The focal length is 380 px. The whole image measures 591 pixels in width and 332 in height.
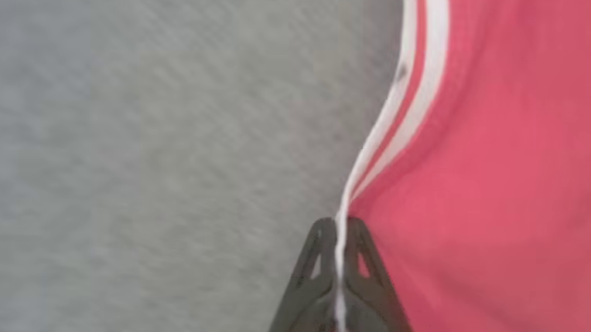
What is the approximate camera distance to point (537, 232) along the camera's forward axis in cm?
11.3

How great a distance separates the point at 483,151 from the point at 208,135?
8.8 cm

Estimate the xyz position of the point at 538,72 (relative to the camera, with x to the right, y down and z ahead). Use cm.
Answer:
(8.1, -3.2, 12.0)

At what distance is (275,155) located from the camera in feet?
0.392

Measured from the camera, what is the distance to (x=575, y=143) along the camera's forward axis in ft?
0.380

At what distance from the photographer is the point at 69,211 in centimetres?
11.1

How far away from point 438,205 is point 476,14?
0.064 m

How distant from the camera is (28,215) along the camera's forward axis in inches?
4.32

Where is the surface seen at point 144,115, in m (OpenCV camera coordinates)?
(-0.044, -0.015, 0.117)

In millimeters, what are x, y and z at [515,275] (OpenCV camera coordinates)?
(70, 35, 110)

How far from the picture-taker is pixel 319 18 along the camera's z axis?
0.128 m

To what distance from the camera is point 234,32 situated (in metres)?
0.124

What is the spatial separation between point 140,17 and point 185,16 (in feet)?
0.043

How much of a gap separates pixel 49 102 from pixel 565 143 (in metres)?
0.159

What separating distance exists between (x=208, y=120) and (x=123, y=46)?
0.108 ft

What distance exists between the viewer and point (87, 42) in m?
0.119

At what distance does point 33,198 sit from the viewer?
4.36 inches

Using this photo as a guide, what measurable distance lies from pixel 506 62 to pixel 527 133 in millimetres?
26
